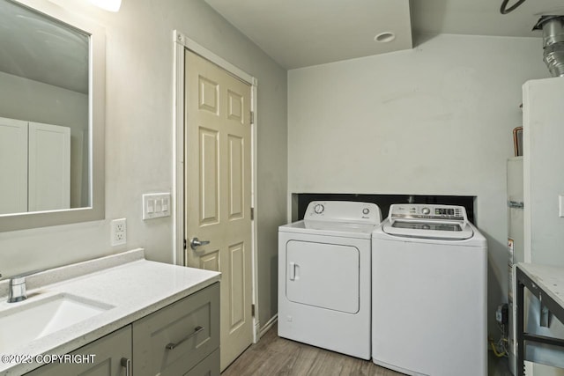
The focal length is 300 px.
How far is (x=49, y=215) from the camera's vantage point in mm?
1094

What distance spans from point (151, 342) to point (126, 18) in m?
1.38

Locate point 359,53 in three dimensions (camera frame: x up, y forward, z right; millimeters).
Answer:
(1175, 2611, 672)

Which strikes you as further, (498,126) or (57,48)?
(498,126)

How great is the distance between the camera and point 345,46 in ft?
8.09

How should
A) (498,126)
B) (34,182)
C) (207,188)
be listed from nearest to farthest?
(34,182)
(207,188)
(498,126)

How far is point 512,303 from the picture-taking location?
6.57 feet

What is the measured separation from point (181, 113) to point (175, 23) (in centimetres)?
49

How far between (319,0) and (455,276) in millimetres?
1876

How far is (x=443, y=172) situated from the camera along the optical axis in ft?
8.00

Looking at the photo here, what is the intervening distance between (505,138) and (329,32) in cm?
155

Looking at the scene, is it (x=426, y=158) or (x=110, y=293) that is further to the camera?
(x=426, y=158)

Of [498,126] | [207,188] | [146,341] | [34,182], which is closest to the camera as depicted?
[146,341]

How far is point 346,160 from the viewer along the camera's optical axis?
2770mm

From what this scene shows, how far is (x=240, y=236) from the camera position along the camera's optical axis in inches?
88.6

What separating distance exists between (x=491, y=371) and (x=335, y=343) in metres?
1.06

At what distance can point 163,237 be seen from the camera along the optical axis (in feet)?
5.20

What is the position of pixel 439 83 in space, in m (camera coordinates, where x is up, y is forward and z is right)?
(0.85, 2.44, 1.28)

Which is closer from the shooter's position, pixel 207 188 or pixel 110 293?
pixel 110 293

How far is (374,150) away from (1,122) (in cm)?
242

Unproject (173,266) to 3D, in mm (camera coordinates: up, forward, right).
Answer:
(-352, 1344, -488)

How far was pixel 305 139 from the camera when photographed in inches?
115

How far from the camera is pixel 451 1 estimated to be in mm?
1954
